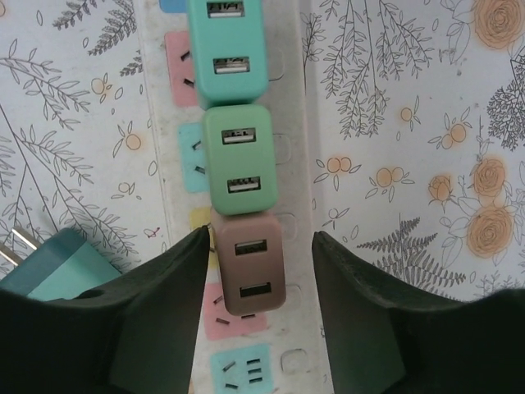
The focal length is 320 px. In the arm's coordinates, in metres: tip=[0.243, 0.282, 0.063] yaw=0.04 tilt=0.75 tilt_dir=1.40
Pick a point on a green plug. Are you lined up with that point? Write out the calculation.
Green plug: at (239, 160)
Going straight down, the gripper lands at: (260, 237)
Error right in the image ≈ -0.013 m
Error up in the image ≈ 0.037 m
Image right, in the arm's axes = (cos(yaw), sin(yaw)) = (cos(0.04), sin(0.04)) = (0.999, 0.040)
Image up, in the arm's axes = (-sin(yaw), cos(yaw)) = (-0.040, 0.999)
Move = error right × image right + error up × image up = -0.013 × (0.999, 0.040) + 0.037 × (-0.040, 0.999) = (-0.014, 0.036) m
Target = tip + move = (0.243, 0.282) + (-0.014, 0.036) = (0.229, 0.318) m
Length of the move = √((-0.014)² + 0.036²) = 0.039 m
Lined up (within 0.02 m)? 0.039 ≥ 0.02, so no
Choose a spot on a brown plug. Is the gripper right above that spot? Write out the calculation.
Brown plug: at (253, 266)
Going straight down, the gripper lands at: (260, 237)
Error right in the image ≈ -0.007 m
Error up in the image ≈ -0.005 m
Image right, in the arm's axes = (cos(yaw), sin(yaw)) = (cos(0.04), sin(0.04)) = (0.999, 0.040)
Image up, in the arm's axes = (-sin(yaw), cos(yaw)) = (-0.040, 0.999)
Move = error right × image right + error up × image up = -0.007 × (0.999, 0.040) + (-0.005) × (-0.040, 0.999) = (-0.007, -0.005) m
Target = tip + move = (0.243, 0.282) + (-0.007, -0.005) = (0.236, 0.277) m
Length of the move = √((-0.007)² + (-0.005)²) = 0.009 m
Lined up (within 0.02 m)? 0.009 < 0.02, so yes
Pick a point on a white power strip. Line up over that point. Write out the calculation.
White power strip: at (294, 98)
Going straight down, the gripper lands at: (260, 237)
Error right in the image ≈ 0.021 m
Error up in the image ≈ 0.066 m
Image right, in the arm's axes = (cos(yaw), sin(yaw)) = (cos(0.04), sin(0.04)) = (0.999, 0.040)
Image up, in the arm's axes = (-sin(yaw), cos(yaw)) = (-0.040, 0.999)
Move = error right × image right + error up × image up = 0.021 × (0.999, 0.040) + 0.066 × (-0.040, 0.999) = (0.018, 0.067) m
Target = tip + move = (0.243, 0.282) + (0.018, 0.067) = (0.261, 0.349) m
Length of the move = √(0.018² + 0.067²) = 0.069 m
Lined up already (within 0.02 m)? 0.069 ≥ 0.02, so no
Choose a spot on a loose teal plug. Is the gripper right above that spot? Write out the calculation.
Loose teal plug: at (57, 266)
Going straight down, the gripper lands at: (260, 237)
Error right in the image ≈ -0.098 m
Error up in the image ≈ -0.017 m
Image right, in the arm's axes = (cos(yaw), sin(yaw)) = (cos(0.04), sin(0.04)) = (0.999, 0.040)
Image up, in the arm's axes = (-sin(yaw), cos(yaw)) = (-0.040, 0.999)
Move = error right × image right + error up × image up = -0.098 × (0.999, 0.040) + (-0.017) × (-0.040, 0.999) = (-0.097, -0.021) m
Target = tip + move = (0.243, 0.282) + (-0.097, -0.021) = (0.146, 0.261) m
Length of the move = √((-0.097)² + (-0.021)²) = 0.099 m
Lined up (within 0.02 m)? 0.099 ≥ 0.02, so no
